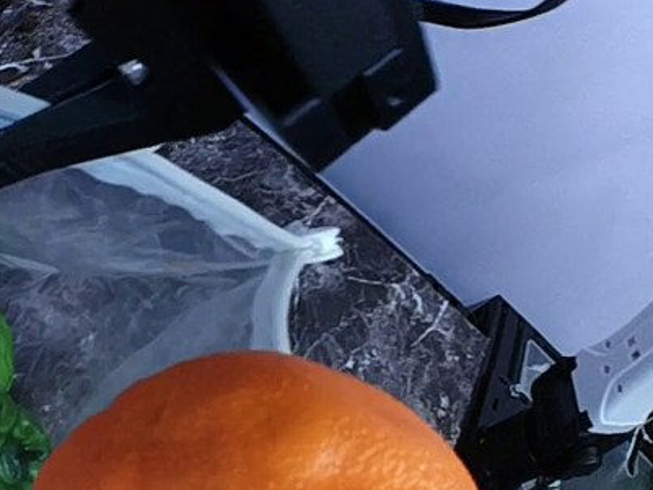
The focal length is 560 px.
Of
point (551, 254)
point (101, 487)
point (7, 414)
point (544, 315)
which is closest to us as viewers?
point (101, 487)

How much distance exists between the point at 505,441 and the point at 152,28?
45.7 cm

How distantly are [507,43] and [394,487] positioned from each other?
518 mm

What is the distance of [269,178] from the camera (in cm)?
54.3

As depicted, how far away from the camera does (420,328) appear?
21.47 inches

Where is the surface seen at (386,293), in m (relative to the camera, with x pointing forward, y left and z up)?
(0.544, -0.059, -0.047)

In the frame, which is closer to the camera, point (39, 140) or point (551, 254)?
point (39, 140)

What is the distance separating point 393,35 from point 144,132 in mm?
55

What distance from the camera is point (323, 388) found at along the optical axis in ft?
0.238

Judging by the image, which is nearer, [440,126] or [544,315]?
[440,126]

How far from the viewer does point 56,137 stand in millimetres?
101

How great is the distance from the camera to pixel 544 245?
1.965 feet

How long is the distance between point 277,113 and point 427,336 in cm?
48.1

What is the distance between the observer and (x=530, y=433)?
1.402ft

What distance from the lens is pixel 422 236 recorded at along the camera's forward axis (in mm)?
654

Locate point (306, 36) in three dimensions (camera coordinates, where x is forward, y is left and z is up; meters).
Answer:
(0.072, 0.002, 0.028)

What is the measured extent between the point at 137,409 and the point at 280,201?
0.468m

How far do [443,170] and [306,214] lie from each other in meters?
0.167

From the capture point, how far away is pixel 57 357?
326 millimetres

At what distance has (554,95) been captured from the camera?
510mm

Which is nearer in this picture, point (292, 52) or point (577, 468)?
point (292, 52)

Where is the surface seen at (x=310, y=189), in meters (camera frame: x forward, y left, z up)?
(0.569, 0.016, 0.056)

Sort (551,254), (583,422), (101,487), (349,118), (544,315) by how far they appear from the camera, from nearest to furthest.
(101,487) < (349,118) < (583,422) < (551,254) < (544,315)
